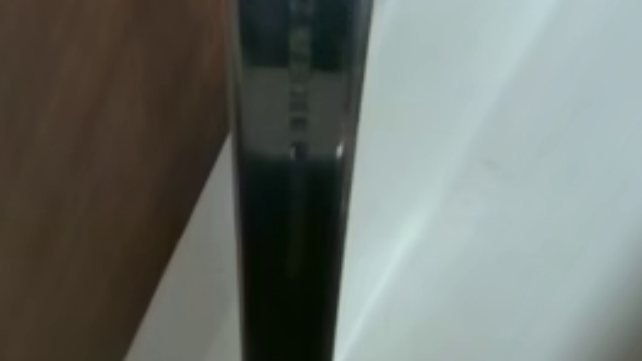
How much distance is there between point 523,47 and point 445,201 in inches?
1.53

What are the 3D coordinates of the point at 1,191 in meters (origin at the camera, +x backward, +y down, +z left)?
(-0.286, 0.004, 0.118)

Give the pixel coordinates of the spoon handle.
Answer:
[296, 137]

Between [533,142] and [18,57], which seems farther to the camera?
[18,57]

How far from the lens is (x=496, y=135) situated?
181mm

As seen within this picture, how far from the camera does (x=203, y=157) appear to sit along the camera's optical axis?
9.16 inches

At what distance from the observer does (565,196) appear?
0.175 meters

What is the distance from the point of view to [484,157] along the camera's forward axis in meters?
0.183

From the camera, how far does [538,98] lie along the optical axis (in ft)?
0.577

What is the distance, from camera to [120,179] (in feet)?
0.827

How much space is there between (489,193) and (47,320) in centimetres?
17.0

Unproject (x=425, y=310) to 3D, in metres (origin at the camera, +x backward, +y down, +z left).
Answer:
(-0.192, 0.032, -0.025)

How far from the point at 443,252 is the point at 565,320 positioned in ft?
0.103

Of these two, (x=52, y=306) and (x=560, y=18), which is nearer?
(x=560, y=18)

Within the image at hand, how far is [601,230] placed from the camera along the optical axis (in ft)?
0.561

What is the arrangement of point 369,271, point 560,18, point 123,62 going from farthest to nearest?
point 123,62, point 369,271, point 560,18

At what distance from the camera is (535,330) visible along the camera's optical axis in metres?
0.180
